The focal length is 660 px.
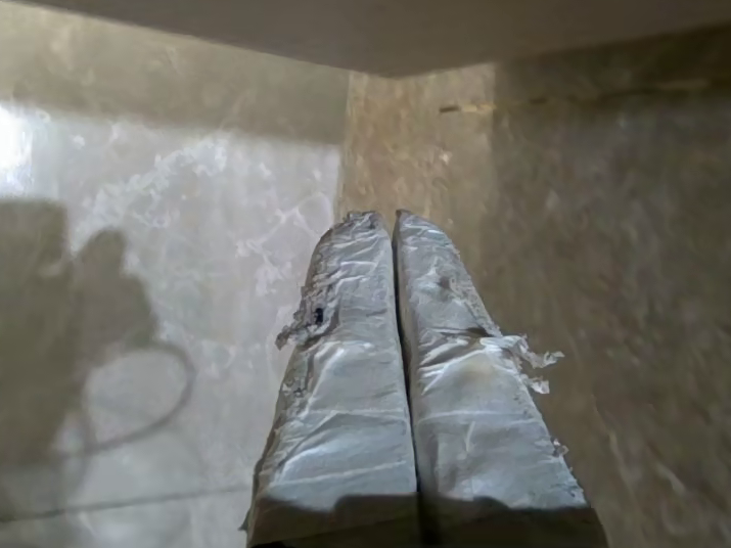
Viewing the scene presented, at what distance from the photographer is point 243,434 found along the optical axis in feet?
2.25

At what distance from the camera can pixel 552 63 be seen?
43.5cm

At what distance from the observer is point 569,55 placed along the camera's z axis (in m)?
0.42

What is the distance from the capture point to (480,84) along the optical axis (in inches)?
19.59

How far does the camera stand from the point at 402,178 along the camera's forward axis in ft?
1.92
